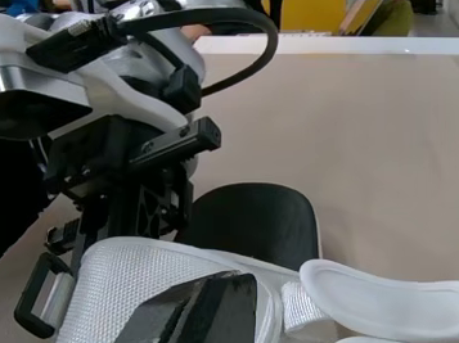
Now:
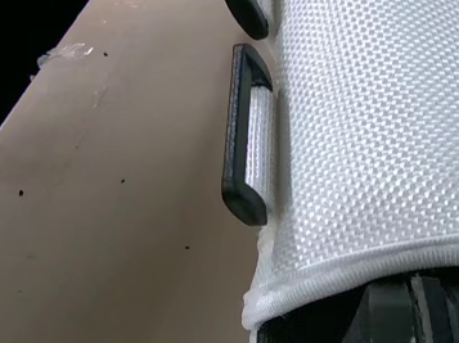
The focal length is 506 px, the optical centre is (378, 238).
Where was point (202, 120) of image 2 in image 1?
out of view
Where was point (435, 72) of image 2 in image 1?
out of view
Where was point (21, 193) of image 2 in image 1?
out of view
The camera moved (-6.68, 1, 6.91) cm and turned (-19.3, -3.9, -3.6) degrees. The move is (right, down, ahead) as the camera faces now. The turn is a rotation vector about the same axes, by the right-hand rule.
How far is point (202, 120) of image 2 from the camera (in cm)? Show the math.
Same point in image 1: out of view, so can't triangulate
Depth ≈ 18.0 cm
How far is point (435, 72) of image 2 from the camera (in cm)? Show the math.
Same point in image 1: out of view, so can't triangulate
Depth ≈ 10.3 cm
